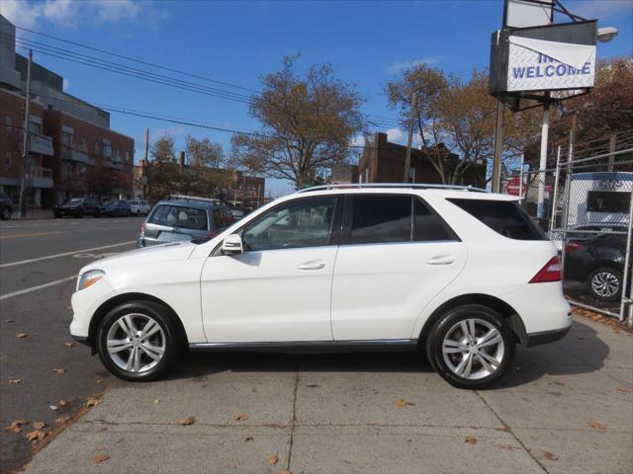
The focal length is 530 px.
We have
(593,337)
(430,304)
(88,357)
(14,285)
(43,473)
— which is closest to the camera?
(43,473)

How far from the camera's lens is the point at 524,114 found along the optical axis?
1201 inches

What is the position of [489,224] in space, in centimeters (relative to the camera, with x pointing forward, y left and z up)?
(476, -156, 11)

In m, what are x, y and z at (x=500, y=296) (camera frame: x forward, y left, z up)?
(4.61, -1.62, -0.52)

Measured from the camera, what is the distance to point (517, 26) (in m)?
10.6

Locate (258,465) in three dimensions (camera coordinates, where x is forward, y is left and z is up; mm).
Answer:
(3354, 369, -1461)

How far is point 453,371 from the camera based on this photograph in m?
4.61

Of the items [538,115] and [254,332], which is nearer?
[254,332]

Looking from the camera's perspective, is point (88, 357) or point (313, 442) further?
point (88, 357)

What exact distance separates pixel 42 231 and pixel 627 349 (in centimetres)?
2130

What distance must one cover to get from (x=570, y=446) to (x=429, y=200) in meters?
2.25

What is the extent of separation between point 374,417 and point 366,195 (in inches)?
76.6

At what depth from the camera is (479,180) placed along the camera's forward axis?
139 feet

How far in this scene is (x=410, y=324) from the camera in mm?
4605

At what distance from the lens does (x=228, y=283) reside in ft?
15.1

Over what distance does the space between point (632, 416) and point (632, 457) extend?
82 cm

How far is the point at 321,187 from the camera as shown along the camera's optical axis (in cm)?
497

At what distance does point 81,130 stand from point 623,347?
6403 centimetres

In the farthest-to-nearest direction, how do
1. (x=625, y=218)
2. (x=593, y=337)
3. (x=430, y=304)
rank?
1. (x=625, y=218)
2. (x=593, y=337)
3. (x=430, y=304)

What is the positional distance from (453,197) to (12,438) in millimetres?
4058

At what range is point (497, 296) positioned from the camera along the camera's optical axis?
4.61m

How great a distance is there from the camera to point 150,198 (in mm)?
70312

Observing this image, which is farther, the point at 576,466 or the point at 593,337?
the point at 593,337
